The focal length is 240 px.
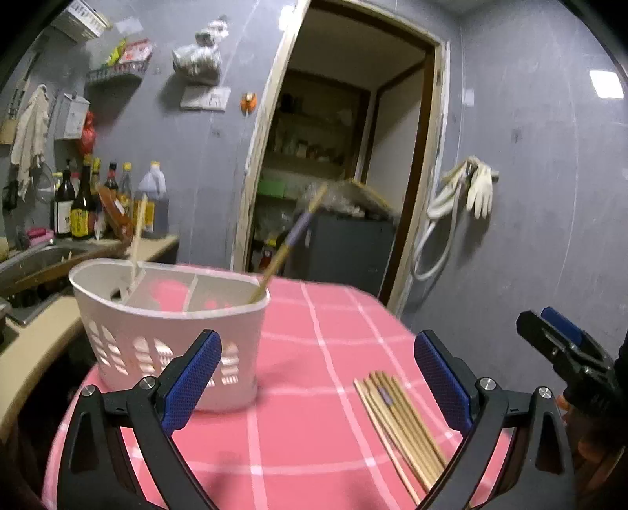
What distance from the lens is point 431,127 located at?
87.0 centimetres

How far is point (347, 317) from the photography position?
44.3 cm

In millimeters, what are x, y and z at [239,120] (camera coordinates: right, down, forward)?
(-260, -493, 688)

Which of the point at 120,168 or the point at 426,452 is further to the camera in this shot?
the point at 120,168

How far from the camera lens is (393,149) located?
59.08 inches

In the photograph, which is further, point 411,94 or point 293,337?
point 411,94

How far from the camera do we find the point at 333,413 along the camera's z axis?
0.230m

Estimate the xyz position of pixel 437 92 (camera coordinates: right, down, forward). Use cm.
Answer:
(57.6, -80.9, 80.7)

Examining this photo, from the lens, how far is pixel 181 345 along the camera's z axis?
15.5cm

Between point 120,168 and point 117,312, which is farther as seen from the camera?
point 120,168

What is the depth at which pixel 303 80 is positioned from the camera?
1735 millimetres

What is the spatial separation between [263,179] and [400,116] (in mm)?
1232

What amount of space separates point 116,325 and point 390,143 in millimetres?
1834

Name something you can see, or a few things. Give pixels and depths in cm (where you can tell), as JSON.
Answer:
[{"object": "hose", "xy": [455, 215], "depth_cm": 80.5}, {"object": "white perforated utensil basket", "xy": [173, 334], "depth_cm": 14.8}, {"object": "open doorway", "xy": [334, 157], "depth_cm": 204.8}, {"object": "sink", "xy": [35, 263]}, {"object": "pale utensil handle", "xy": [137, 239]}, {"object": "purple band", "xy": [291, 239]}]

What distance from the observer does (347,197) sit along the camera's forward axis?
136.4 centimetres

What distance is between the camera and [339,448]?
18.4 centimetres

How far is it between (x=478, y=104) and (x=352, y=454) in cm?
125.7

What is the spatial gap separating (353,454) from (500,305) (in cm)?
75.6
